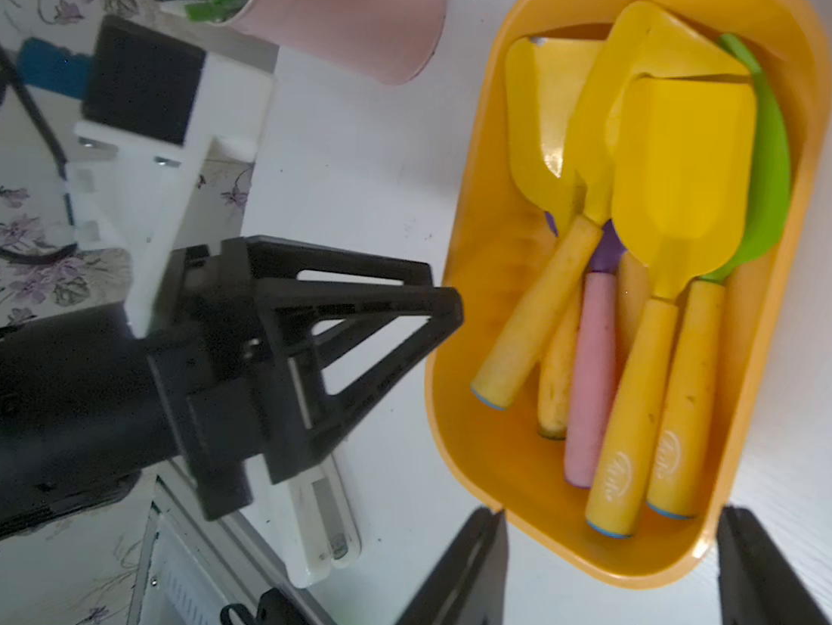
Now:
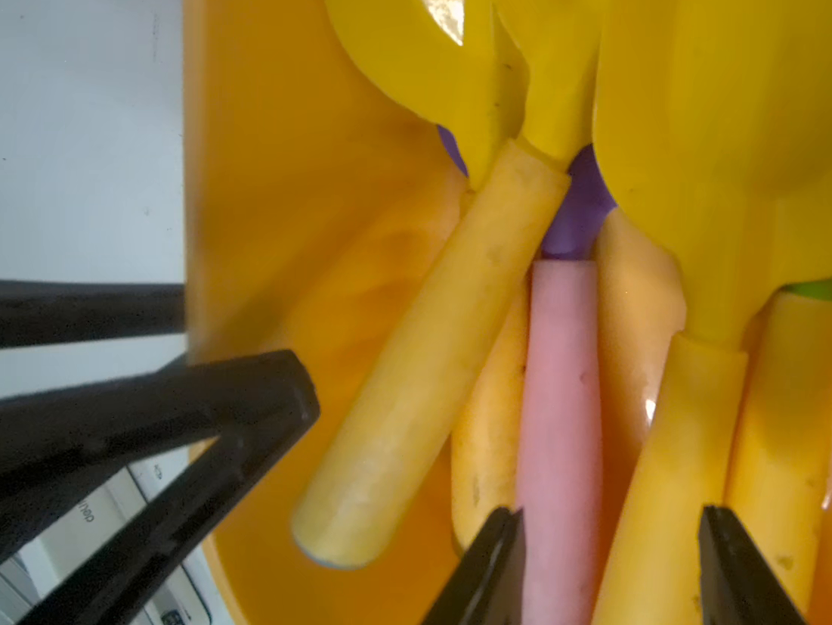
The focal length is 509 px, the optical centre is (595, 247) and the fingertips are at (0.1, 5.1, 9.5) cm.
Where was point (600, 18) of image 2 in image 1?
[615, 167]
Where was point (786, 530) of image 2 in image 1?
[691, 384]
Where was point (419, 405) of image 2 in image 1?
[534, 326]
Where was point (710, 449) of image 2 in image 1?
[661, 350]
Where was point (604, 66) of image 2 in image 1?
[616, 186]
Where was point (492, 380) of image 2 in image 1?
[563, 331]
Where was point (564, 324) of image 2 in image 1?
[598, 302]
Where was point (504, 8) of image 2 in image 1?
[578, 164]
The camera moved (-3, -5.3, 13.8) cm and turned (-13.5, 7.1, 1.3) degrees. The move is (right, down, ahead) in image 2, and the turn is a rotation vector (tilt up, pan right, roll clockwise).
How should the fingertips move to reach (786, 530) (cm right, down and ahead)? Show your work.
Match in image 1: (691, 384)
Lens distortion: small
Without the rotation = (691, 384) rotated by (13.5, -7.1, -1.3) degrees = (626, 258)
Disparity in y = 258 − 530 = -272 px
Pixels from centre = 258 − 247 = 11 px
Depth = (focal length × move down − pixels from centre × move ahead) ÷ disparity = (509 × (-5.3) − 11 × 13.8) ÷ (-272) = (-2697.7 − 151.8) ÷ (-272) = -2849.5 ÷ (-272) = 10.5 cm
Right of the camera ≈ 3.9 cm
Down from the camera ≈ 5.5 cm
Offset = (right, down, depth) − fingertips = (3.9, 5.5, 10.5) − (0.1, 5.1, 9.5) = (3.8, 0.4, 1.0) cm
If I closed now, would that point be between the fingertips? maybe
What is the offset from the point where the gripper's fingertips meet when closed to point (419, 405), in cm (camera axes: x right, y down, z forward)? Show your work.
Match in image 1: (534, 326)
Lens distortion: small
Without the rotation = (534, 326) rotated by (13.5, -7.1, -1.3) degrees = (470, 208)
Disparity in y = 208 − 405 = -197 px
Pixels from centre = 208 − 247 = -39 px
Depth = (focal length × move down − pixels from centre × move ahead) ÷ disparity = (509 × (-5.3) − (-39) × 13.8) ÷ (-197) = (-2697.7 − (-538.2)) ÷ (-197) = -2159.5 ÷ (-197) = 11.0 cm
Right of the camera ≈ -3.8 cm
Down from the camera ≈ 3.2 cm
Offset = (right, down, depth) − fingertips = (-3.8, 3.2, 11.0) − (0.1, 5.1, 9.5) = (-3.9, -1.9, 1.5) cm
If I closed now, would that point be between the fingertips? no
